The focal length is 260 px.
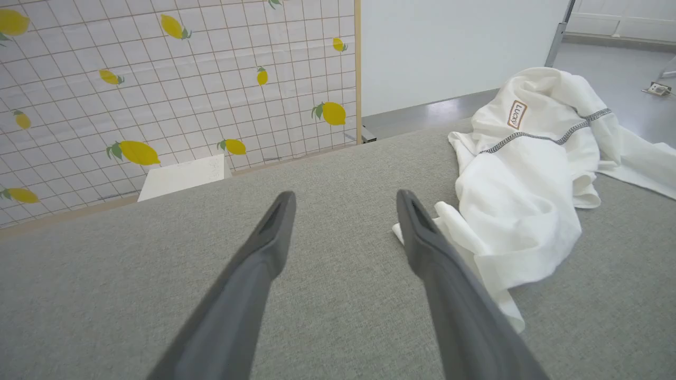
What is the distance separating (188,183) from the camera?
70.8cm

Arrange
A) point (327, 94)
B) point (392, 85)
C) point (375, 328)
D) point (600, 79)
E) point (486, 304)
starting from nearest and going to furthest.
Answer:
point (486, 304) < point (375, 328) < point (327, 94) < point (392, 85) < point (600, 79)

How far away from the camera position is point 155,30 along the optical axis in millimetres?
588

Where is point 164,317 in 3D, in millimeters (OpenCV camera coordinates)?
(-134, 105, 194)

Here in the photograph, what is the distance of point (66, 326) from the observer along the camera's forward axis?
0.625 ft

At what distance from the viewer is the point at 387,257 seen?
22.4cm

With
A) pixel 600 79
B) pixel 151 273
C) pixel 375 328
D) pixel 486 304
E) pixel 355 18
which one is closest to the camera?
pixel 486 304

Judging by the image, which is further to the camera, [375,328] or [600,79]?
[600,79]

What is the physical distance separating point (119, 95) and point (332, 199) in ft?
2.27

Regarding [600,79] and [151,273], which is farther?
[600,79]

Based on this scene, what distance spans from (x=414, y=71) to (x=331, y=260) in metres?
1.09

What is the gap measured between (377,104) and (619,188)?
0.93 metres

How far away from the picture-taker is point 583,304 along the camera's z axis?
186mm

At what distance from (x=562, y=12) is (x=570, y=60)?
102.8 cm

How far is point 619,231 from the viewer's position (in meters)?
0.23

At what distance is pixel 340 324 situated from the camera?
183 mm

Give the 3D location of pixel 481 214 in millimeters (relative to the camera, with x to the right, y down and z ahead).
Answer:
(127, 29, 226)

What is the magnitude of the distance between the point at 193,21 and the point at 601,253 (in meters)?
0.83

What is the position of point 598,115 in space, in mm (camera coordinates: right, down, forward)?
(330, -84, 312)

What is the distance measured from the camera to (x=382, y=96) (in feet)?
3.67

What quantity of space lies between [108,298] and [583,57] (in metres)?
3.01

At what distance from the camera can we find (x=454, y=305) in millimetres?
63

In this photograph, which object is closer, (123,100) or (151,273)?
(151,273)
